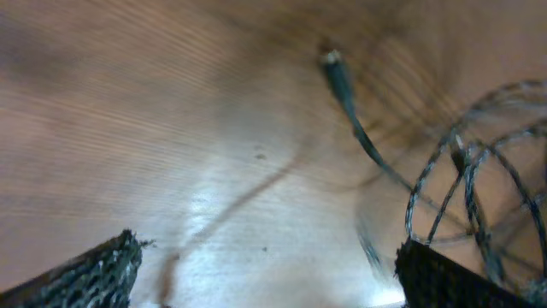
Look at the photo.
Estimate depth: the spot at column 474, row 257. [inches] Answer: approx. 21.1 in
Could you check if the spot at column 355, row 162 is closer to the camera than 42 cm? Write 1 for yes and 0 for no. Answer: 1
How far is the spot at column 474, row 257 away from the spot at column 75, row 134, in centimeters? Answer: approx. 66.8 cm
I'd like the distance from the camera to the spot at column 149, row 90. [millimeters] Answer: approx. 125 mm
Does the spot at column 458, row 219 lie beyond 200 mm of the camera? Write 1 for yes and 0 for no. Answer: 1
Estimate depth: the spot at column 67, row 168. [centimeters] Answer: approx. 12.5 cm
